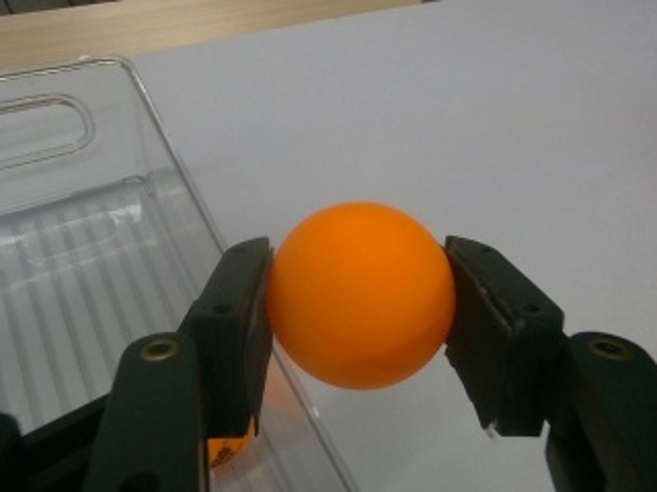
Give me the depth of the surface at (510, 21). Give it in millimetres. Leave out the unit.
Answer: 414
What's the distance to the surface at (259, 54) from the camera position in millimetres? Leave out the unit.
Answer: 319
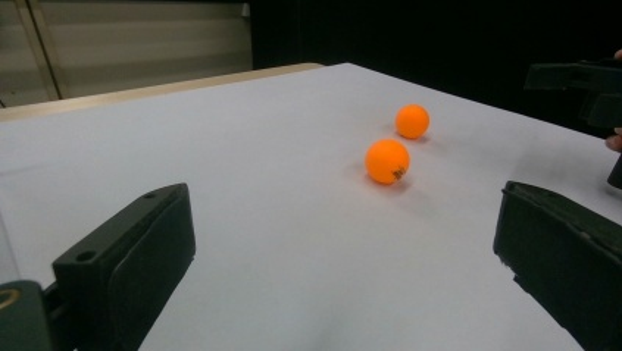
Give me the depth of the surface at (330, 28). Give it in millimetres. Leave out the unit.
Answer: 1170
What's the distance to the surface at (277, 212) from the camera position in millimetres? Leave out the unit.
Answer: 248
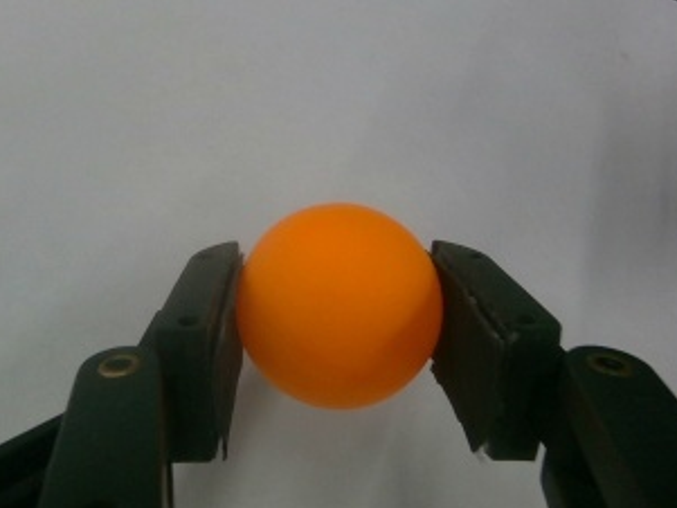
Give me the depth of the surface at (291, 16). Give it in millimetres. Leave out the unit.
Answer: 208
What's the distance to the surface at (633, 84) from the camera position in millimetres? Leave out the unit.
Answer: 261
